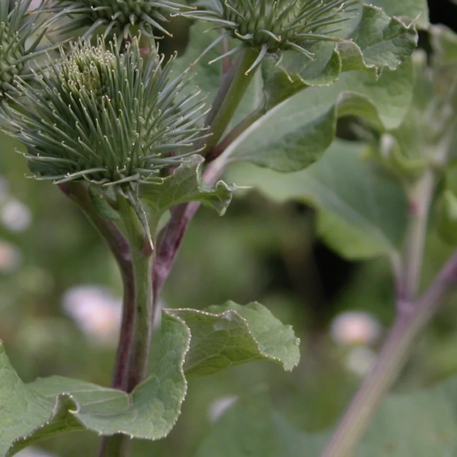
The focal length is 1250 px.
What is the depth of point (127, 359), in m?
0.204
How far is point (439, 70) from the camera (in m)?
0.268
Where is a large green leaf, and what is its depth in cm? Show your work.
Pixel: (320, 116)
Endpoints: (222, 159), (412, 78)
Span in pixels = √((412 − 222)² + (159 − 78)²) = 207 px
Physical span ≈ 3.8 cm
Distance from the camera = focal length × physical span ÷ span in pixels = 1250 × 3.8 ÷ 207 = 22.9 cm
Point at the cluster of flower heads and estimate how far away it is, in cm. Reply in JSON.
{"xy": [123, 13], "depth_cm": 20.4}
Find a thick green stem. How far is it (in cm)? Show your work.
Pixel: (416, 233)
Endpoints: (406, 300), (429, 167)
Span in pixels = √((429 − 406)² + (300 − 167)²) = 135 px
Physical span ≈ 2.9 cm
Distance from the camera = focal length × physical span ÷ span in pixels = 1250 × 2.9 ÷ 135 = 26.9 cm
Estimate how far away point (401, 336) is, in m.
0.257
